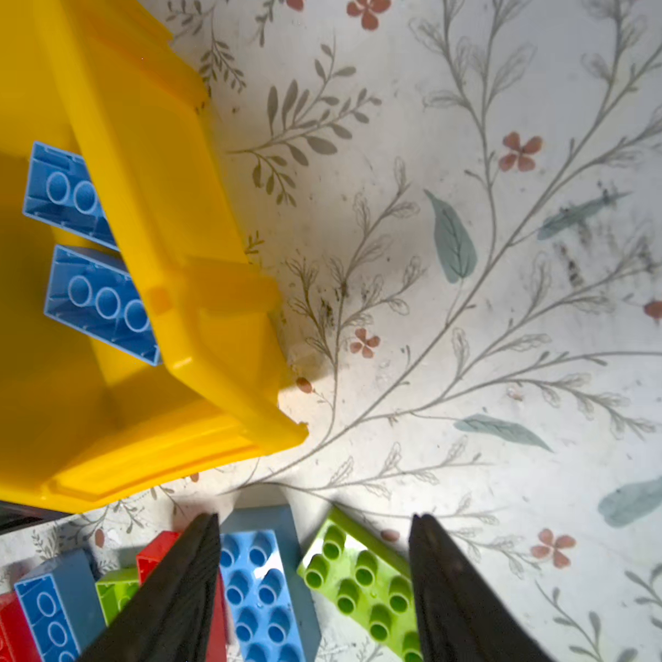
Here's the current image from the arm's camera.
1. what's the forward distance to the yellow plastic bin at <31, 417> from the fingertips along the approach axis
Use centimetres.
6.6 cm.
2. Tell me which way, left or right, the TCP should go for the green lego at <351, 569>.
Right.
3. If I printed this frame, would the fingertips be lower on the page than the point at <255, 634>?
No.
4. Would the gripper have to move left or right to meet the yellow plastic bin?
Left.
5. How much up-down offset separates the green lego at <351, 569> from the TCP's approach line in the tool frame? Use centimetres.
Down: 7.3 cm.
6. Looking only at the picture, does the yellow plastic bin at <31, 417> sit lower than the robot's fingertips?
No.
